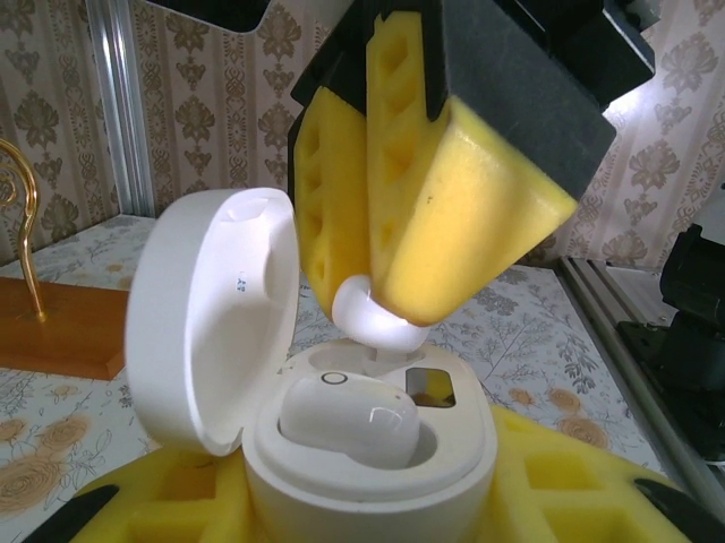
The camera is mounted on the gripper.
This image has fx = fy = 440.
To reach the white earbud @ (360, 417), the white charging case @ (215, 289) would have to move horizontally in the image, toward the right.
Considering only the image's vertical axis, the way the white earbud @ (360, 417) lies from the white charging case @ (215, 289) is down.
